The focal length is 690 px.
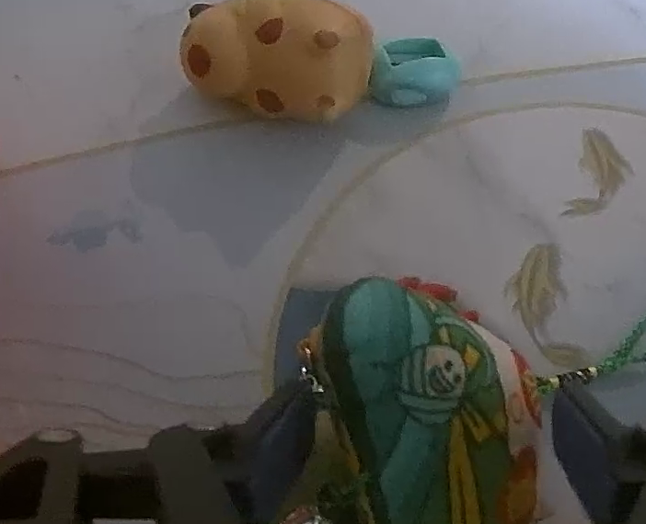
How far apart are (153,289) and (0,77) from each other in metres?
0.152

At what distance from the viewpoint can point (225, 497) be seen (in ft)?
0.266

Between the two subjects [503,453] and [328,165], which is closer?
[503,453]

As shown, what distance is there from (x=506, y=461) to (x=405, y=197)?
0.411 ft

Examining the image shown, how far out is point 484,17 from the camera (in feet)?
1.021

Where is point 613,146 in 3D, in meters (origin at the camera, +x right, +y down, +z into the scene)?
(0.117, -0.047, 0.259)

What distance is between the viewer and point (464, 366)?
0.137 metres

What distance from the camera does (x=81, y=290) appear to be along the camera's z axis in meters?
0.222

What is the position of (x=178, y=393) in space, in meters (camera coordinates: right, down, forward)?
(-0.044, 0.039, 0.200)

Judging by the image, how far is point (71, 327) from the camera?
21.3cm

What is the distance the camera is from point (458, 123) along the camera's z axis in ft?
0.872

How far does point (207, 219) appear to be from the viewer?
0.782 feet

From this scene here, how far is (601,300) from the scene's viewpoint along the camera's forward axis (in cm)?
21.5

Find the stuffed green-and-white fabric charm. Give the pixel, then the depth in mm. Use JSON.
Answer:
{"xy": [432, 419], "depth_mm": 134}

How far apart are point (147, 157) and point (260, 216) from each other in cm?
5.5

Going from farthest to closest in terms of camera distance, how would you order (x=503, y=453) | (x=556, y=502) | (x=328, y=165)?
(x=328, y=165)
(x=556, y=502)
(x=503, y=453)

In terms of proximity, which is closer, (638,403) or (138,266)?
(638,403)

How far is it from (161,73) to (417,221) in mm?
134
